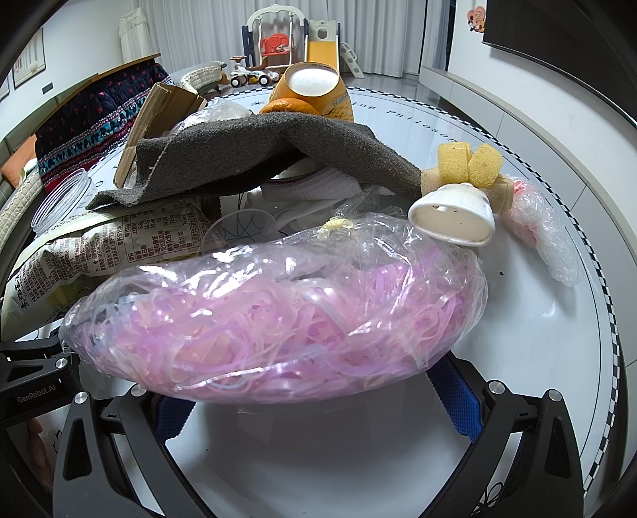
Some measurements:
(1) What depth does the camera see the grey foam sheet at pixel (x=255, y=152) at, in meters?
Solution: 0.09 meters
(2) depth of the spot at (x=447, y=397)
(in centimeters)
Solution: 7 centimeters
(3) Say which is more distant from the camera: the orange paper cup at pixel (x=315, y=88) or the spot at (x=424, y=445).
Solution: the orange paper cup at pixel (x=315, y=88)
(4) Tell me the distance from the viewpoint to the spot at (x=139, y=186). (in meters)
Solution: 0.09 meters
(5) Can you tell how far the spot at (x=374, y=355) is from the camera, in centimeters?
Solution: 6 centimeters
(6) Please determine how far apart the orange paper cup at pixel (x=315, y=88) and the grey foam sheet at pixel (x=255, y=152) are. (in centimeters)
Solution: 14 centimeters
